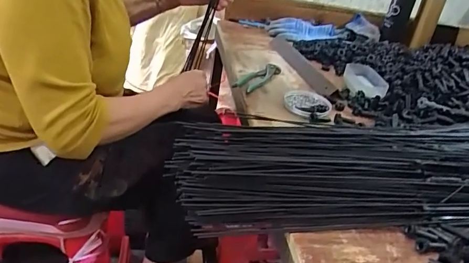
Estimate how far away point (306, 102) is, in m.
0.79
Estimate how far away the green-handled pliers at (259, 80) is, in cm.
88.3
